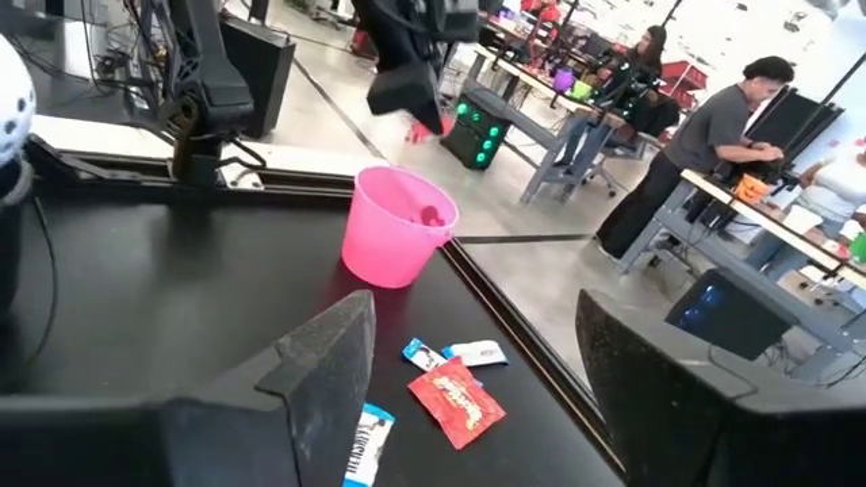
Express, in the camera's frame, the shift needed to bring the red packet near [447, 390] to the location of the slim candy bar near [376, 421]: left/right, up/down, forward/back. In mm, please. Use signs: + is right and down and forward.
-69, 9, -61

I'm curious, is the red packet near [447, 390] wider than 100 millimeters? Return a boolean.
False

